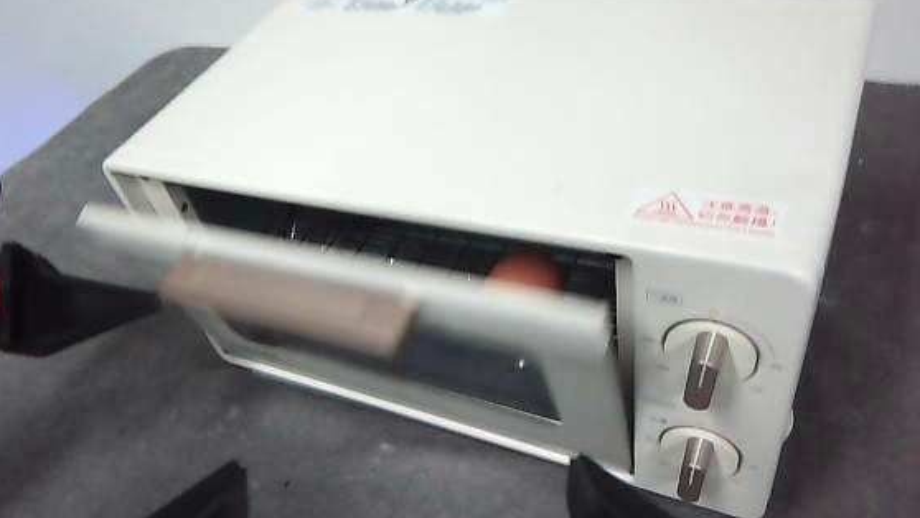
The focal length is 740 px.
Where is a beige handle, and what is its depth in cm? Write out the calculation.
Location: (368, 322)
Endpoints: (280, 329), (293, 276)
Span in pixels = √((293 − 280)² + (329 − 276)²) = 55 px
True span ≈ 2.5 cm
Distance from the camera = focal length × true span / span in pixels = 740 × 2.5 / 55 = 33.6 cm
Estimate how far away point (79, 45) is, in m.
1.03
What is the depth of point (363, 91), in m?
0.41
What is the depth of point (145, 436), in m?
0.54
